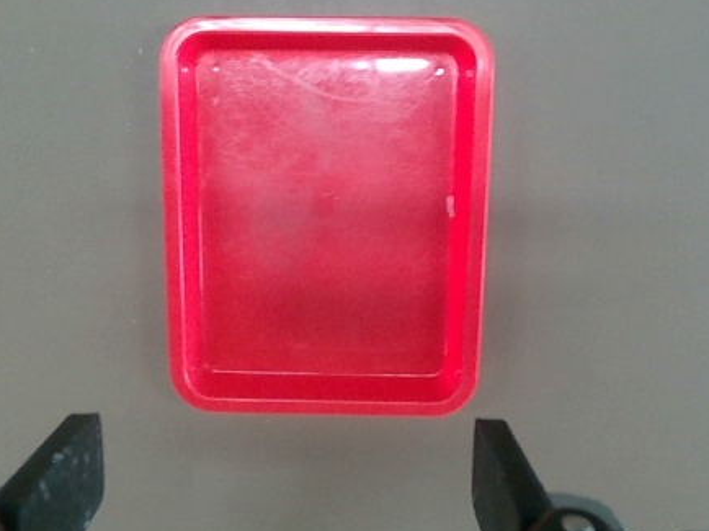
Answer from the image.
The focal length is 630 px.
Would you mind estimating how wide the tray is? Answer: approx. 26.7cm
